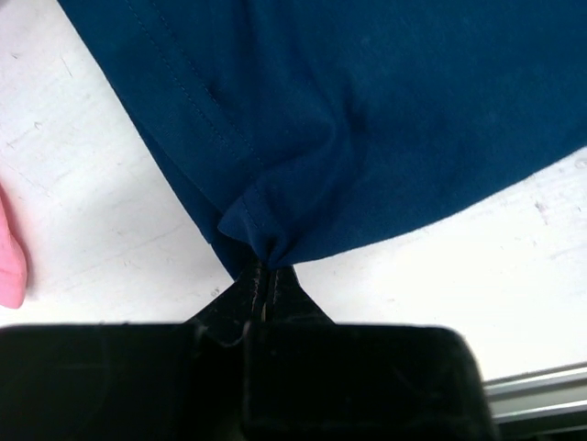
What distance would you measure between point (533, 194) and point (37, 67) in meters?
0.195

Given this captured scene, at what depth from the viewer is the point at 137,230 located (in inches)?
6.72

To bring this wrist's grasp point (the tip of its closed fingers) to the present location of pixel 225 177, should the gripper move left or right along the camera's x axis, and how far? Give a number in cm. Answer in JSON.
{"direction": "left", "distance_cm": 2.1}

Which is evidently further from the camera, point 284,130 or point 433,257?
point 433,257

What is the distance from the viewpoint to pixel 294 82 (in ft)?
0.428

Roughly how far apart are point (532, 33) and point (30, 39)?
168 mm

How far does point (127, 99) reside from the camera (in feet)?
0.433

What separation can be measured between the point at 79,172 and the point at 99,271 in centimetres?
6.0

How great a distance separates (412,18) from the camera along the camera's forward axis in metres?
0.115

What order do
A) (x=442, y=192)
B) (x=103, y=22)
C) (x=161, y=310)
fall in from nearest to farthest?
(x=103, y=22), (x=442, y=192), (x=161, y=310)

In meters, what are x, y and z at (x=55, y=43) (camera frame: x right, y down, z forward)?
(-0.081, -0.063, 0.124)

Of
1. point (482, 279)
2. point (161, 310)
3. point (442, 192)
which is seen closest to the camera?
point (442, 192)

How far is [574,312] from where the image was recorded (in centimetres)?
17.8

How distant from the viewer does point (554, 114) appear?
127 mm

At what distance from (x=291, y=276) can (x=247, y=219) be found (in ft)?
0.144

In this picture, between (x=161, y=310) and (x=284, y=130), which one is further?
(x=161, y=310)

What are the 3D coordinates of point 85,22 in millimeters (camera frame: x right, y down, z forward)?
(-66, -66, 117)

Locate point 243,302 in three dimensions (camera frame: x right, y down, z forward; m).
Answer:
(-0.011, 0.021, 0.095)

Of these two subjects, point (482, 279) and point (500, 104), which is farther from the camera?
point (482, 279)

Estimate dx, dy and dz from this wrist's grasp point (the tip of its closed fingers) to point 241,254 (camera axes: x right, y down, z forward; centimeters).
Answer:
(-1.6, -0.3, 2.1)

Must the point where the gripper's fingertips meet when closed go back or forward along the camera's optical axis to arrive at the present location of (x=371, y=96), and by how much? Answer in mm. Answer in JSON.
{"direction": "back", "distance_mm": 19}

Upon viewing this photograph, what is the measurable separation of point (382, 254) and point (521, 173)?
6.4 centimetres

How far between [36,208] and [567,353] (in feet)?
0.938

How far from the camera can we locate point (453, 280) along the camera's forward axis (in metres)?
0.172

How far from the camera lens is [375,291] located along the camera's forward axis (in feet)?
0.593

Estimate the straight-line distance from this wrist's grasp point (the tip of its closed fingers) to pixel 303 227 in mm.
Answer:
21

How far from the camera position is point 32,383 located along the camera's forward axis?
0.104ft
